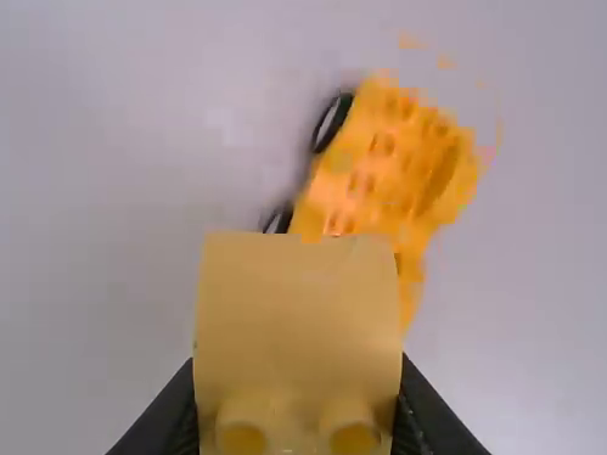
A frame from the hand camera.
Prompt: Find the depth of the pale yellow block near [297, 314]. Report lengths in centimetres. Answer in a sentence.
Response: Along the camera's viewing axis, the pale yellow block near [297, 314] is 7.4cm out.

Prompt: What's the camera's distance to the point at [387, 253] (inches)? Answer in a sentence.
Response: The point at [387, 253] is at a depth of 3.2in.

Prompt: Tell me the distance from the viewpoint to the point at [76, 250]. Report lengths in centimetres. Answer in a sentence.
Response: Measured from the camera, the point at [76, 250] is 17.7cm away.

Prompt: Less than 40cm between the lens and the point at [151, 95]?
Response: Yep

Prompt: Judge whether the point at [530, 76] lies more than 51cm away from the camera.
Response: Nope

